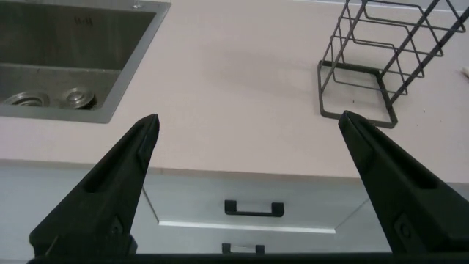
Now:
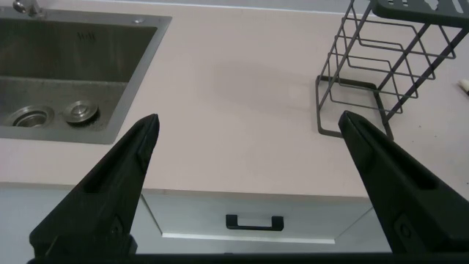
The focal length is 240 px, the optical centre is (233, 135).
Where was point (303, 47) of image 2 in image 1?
[305, 33]
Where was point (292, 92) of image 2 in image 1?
[294, 76]
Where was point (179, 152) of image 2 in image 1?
[176, 132]
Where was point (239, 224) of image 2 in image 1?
[238, 209]
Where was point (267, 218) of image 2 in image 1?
[267, 204]
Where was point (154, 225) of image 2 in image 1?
[150, 212]
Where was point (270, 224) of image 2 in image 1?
[269, 210]
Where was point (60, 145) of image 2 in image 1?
[53, 124]
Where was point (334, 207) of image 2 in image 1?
[336, 191]
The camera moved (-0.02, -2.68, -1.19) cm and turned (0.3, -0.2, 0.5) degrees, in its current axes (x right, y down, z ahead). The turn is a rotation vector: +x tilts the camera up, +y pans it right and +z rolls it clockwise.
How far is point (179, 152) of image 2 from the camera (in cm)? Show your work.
Same point in image 1: (176, 132)
Lens distortion: small
Without the rotation = (176, 132) rotated by (-0.3, 0.2, -0.5) degrees = (177, 134)
Parallax in y = 134 − 152 = -18 px
Pixels from centre = 134 − 135 = -1 px
Depth = (focal length × move down − pixels from centre × move ahead) ÷ parallax = (240 × (-2.68) − (-1) × (-1.19)) ÷ (-18) = (-643.2 − 1.19) ÷ (-18) = -644.39 ÷ (-18) = 35.8 cm
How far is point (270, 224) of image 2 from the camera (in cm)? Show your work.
Same point in image 1: (269, 210)
Lens distortion: small
Without the rotation = (269, 210) rotated by (-0.3, 0.2, -0.5) degrees = (271, 211)
Parallax in y = 211 − 224 = -13 px
Pixels from centre = 211 − 135 = 76 px
Depth = (focal length × move down − pixels from centre × move ahead) ÷ parallax = (240 × (-2.68) − 76 × (-1.19)) ÷ (-13) = (-643.2 − (-90.44)) ÷ (-13) = -552.76 ÷ (-13) = 42.5 cm
